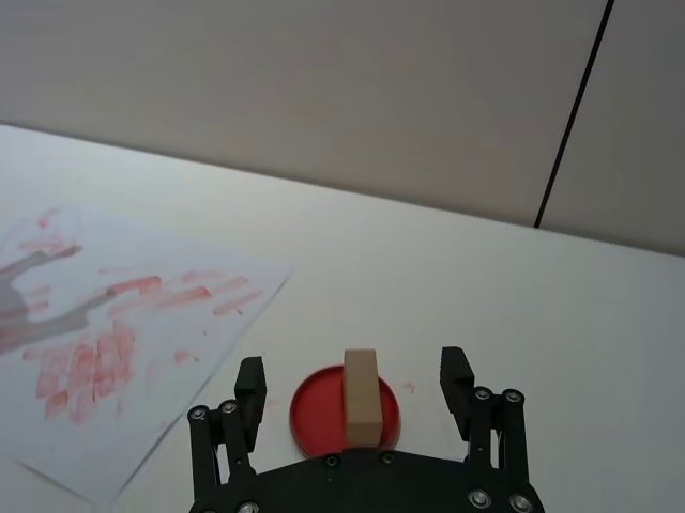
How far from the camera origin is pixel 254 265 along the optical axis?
0.39 metres

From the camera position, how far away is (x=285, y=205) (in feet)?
1.48

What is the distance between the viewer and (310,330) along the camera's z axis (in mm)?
339

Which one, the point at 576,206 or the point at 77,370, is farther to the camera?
the point at 576,206

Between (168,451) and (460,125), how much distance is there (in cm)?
36.5

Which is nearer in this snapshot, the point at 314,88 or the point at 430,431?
the point at 430,431

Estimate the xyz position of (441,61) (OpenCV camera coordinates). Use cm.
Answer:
(8.8, -17.9, 38.3)

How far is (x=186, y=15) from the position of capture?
1.410 feet

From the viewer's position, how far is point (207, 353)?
1.033 feet

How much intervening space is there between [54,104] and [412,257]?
19.94 inches

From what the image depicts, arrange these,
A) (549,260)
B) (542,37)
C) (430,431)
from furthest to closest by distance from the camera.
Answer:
(549,260) → (542,37) → (430,431)

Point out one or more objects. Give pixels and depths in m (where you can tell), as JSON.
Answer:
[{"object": "stamp", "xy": [361, 401]}, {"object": "red disc", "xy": [309, 415], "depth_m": 0.279}]

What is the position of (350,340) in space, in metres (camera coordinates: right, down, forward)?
(0.005, 0.066, 0.333)

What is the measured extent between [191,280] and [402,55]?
28.3cm

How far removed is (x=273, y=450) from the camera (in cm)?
26.8

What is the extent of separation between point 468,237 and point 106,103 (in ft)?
1.54

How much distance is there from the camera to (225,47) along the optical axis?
17.29 inches

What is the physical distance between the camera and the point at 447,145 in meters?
0.42
